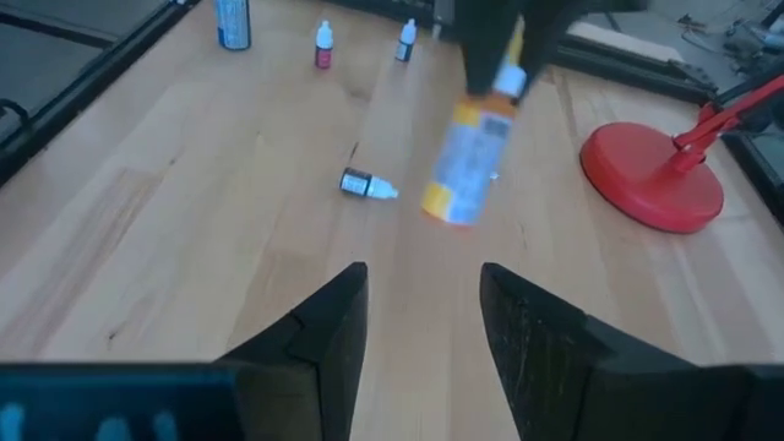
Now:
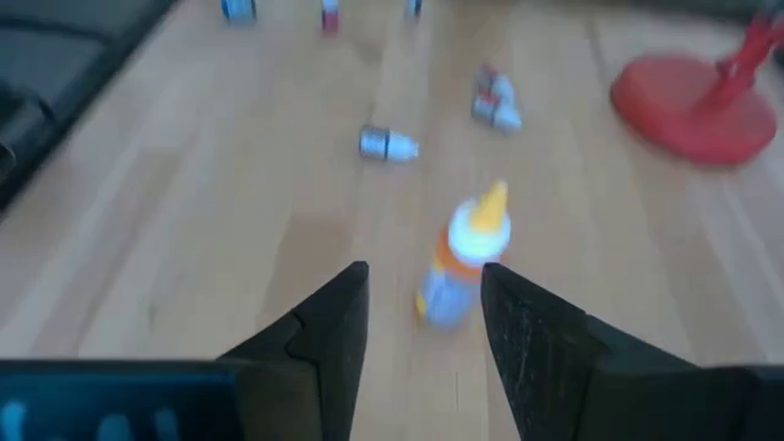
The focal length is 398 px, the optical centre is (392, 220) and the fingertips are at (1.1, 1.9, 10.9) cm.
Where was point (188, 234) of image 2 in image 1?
[159, 256]
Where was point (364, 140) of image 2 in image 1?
[345, 180]
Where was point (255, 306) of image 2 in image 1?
[224, 334]
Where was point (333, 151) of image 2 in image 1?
[314, 187]
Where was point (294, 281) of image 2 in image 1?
[265, 312]
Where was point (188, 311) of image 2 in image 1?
[153, 336]
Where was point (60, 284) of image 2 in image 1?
[16, 300]
